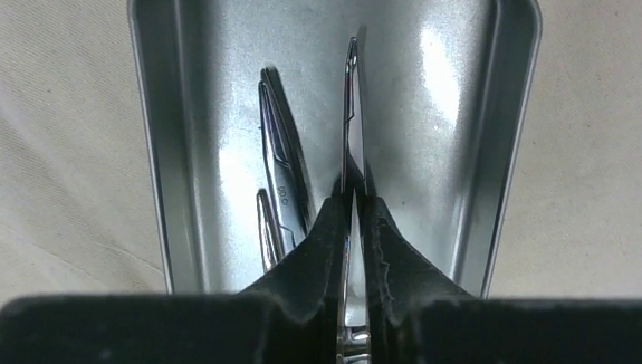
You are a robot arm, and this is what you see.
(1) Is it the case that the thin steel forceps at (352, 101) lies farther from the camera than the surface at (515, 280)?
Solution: no
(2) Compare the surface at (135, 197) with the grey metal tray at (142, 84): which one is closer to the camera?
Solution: Of the surface at (135, 197) and the grey metal tray at (142, 84), the one in front from the camera's view is the grey metal tray at (142, 84).
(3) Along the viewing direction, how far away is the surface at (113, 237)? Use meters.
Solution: The distance from the camera to the surface at (113, 237) comes out to 0.163 m.
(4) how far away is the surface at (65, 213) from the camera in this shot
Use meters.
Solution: The estimated depth of the surface at (65, 213) from the camera is 0.159 m.
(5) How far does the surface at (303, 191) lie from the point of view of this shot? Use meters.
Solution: The range from the camera to the surface at (303, 191) is 0.150 m.
